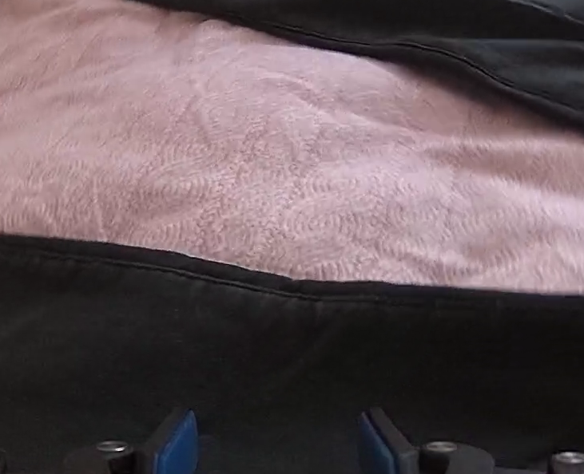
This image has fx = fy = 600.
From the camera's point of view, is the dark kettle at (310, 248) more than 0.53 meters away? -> not found
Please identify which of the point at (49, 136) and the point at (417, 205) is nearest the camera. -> point at (417, 205)
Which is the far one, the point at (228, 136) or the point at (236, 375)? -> point at (228, 136)
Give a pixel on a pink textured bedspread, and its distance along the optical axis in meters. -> (216, 128), 0.29 meters
